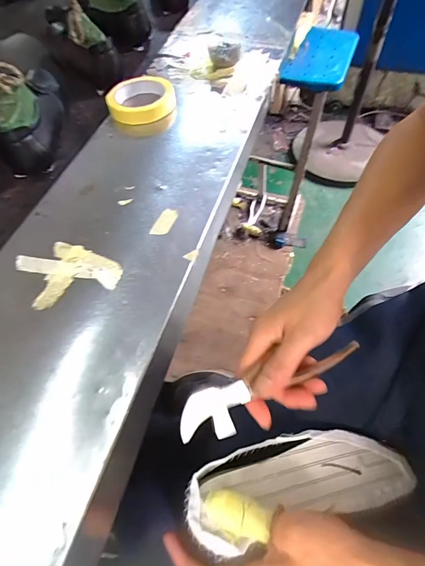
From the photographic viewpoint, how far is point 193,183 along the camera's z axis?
1.515 feet

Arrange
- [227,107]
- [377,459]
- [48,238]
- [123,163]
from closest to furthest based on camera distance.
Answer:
[377,459]
[48,238]
[123,163]
[227,107]

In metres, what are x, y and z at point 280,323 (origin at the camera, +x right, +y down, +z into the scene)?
(0.063, 0.038, 0.327)

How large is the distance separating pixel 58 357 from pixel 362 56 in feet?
5.026

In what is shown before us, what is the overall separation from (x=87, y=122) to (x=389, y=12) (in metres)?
1.166

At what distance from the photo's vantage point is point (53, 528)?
0.256m

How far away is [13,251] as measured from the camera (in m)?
0.409

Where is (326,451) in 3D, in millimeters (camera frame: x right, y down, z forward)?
(116, 172, 357)

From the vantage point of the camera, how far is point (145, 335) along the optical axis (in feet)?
1.110

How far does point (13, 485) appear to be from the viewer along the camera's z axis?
0.906ft

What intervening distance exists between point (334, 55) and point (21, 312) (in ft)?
2.842

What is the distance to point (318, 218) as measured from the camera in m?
1.397

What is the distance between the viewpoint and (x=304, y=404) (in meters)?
0.327

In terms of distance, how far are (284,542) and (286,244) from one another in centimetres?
98.2

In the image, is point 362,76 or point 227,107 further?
point 362,76

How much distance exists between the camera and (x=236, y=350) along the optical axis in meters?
0.969

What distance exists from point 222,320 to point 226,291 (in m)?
0.109

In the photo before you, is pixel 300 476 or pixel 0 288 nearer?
pixel 300 476

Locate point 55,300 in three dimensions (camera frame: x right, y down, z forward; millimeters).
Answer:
(-165, 19, 368)

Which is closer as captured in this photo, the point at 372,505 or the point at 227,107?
the point at 372,505

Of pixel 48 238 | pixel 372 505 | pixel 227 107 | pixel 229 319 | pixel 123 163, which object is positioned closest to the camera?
pixel 372 505

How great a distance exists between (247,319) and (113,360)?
0.729 meters

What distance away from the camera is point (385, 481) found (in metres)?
0.356
